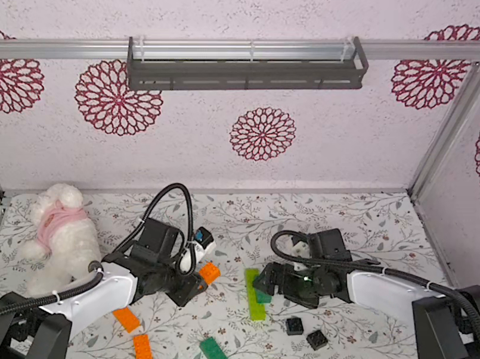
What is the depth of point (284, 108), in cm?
109.1
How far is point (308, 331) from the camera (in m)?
0.964
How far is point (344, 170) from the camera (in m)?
1.237
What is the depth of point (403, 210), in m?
1.204
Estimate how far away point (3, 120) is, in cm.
109.4
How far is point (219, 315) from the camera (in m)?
0.997
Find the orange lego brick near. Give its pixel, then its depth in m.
(145, 358), 0.915 m
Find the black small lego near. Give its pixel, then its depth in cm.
(317, 340), 94.1 cm
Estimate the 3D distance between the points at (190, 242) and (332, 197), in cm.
59.0
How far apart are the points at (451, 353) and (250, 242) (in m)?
0.655
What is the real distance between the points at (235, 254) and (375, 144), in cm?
47.3
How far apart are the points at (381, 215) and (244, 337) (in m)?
0.531
